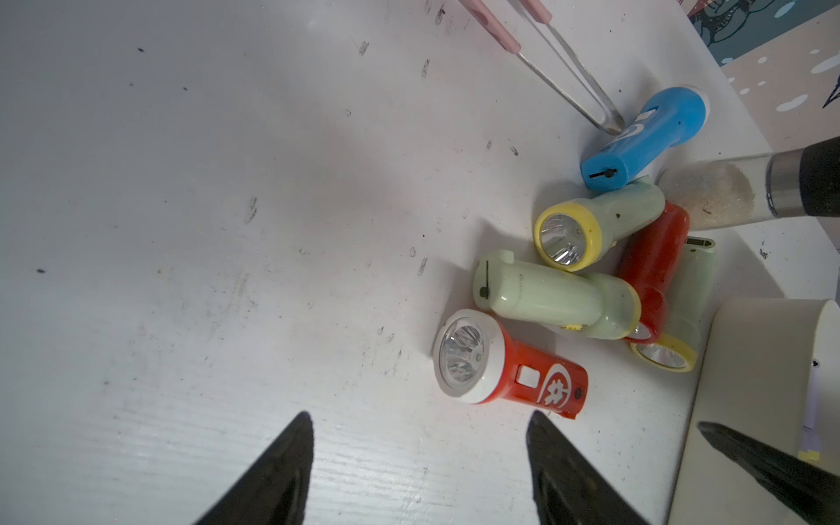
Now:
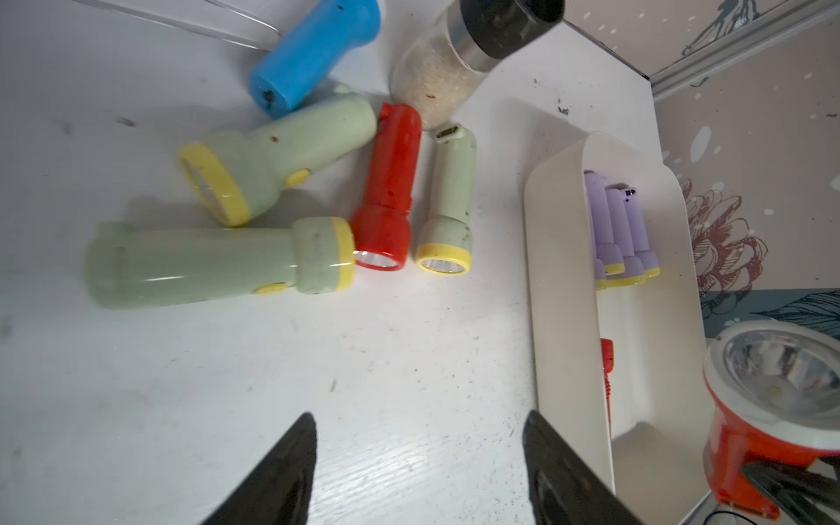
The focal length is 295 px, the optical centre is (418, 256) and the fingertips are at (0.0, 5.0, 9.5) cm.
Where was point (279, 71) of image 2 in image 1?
[633, 158]
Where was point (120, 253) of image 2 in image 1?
[520, 279]
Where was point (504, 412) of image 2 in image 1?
[641, 511]
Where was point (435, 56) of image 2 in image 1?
[728, 182]
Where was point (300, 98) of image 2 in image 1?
[629, 181]
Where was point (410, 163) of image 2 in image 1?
[672, 258]
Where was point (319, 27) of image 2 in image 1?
[662, 132]
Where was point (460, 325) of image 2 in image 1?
[637, 410]
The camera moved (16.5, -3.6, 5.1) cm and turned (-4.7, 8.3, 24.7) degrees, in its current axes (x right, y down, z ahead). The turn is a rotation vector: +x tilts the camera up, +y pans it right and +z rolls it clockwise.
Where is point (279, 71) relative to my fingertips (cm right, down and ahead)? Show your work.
In image 1: (633, 158)
Lens distortion: small
With the camera's turn undone = (633, 158) rotated by (4.7, -8.3, -24.7) degrees = (521, 70)
Disparity in x = 521 − 279 = 242 px
Pixels from centre = 521 − 418 = 103 px
Depth = (focal length × move right − pixels from centre × move ahead) / disparity = (295 × 16.5 − 103 × 5.1) / 242 = (4867.5 − 525.3) / 242 = 4342.2 / 242 = 17.9 cm
Right of the camera ≈ -8.4 cm
Down from the camera ≈ -10.5 cm
From the fingertips = (right, down, depth) − fingertips = (-8.4, -10.5, 17.9) − (0.0, 5.0, 9.5) = (-8.4, -15.5, 8.4) cm
Between the fingers? no
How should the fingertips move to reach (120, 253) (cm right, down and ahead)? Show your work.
In image 1: (520, 279)
Lens distortion: small
With the camera's turn undone = (520, 279) rotated by (4.7, -8.3, -24.7) degrees = (471, 221)
Disparity in x = 471 − 120 = 351 px
Pixels from centre = 471 − 418 = 53 px
Depth = (focal length × move right − pixels from centre × move ahead) / disparity = (295 × 16.5 − 53 × 5.1) / 351 = (4867.5 − 270.3) / 351 = 4597.2 / 351 = 13.1 cm
Right of the camera = (x − centre x) × depth / focal length = (120 − 418) × 13.1 / 295 = -13.2 cm
Down from the camera = (y − centre y) × depth / focal length = (253 − 256) × 13.1 / 295 = -0.1 cm
From the fingertips = (right, down, depth) − fingertips = (-13.2, -0.1, 13.1) − (0.0, 5.0, 9.5) = (-13.2, -5.1, 3.6) cm
Between the fingers? no
